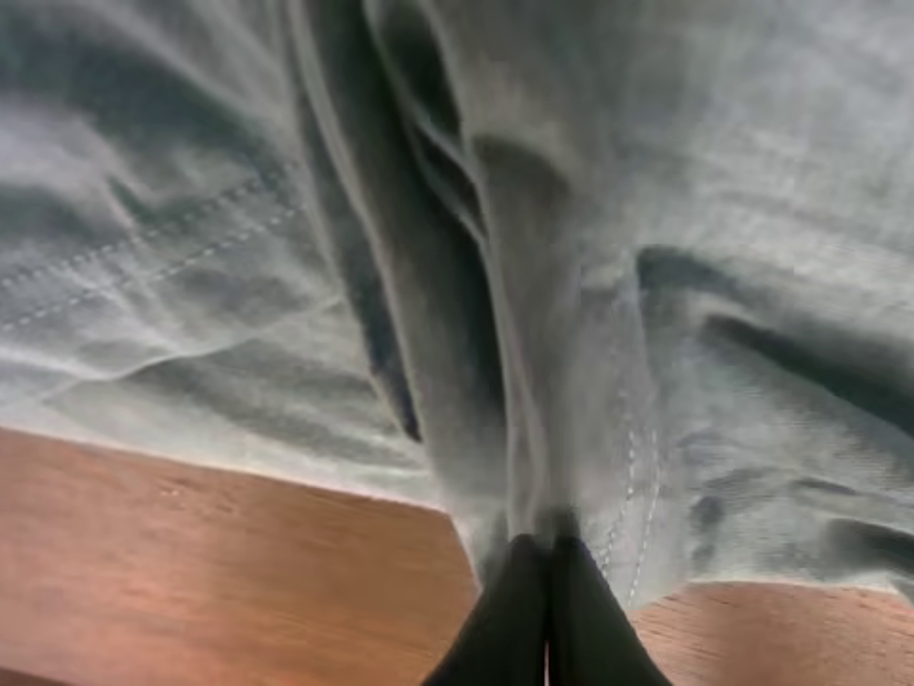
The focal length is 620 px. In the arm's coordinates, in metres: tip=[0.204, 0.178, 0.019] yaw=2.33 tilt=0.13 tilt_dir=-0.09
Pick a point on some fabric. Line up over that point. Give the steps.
Fabric: pixel (675, 267)
Where the gripper would land: (552, 499)
Error right in the picture ≈ 0.018 m
Error up in the picture ≈ 0.041 m
Picture right, in the arm's axes = (cos(yaw), sin(yaw)) = (cos(2.33), sin(2.33)) = (-0.688, 0.725)
Picture up, in the arm's axes = (-sin(yaw), cos(yaw)) = (-0.725, -0.688)
Move = error right · picture right + error up · picture up = 0.018 · (-0.688, 0.725) + 0.041 · (-0.725, -0.688) = (-0.042, -0.015) m
Target = tip + move = (0.204, 0.178) + (-0.042, -0.015) = (0.162, 0.163) m
Distance to move = √((-0.042)² + (-0.015)²) = 0.045 m
Lined up already (within 0.02 m)? 0.045 ≥ 0.02, so no
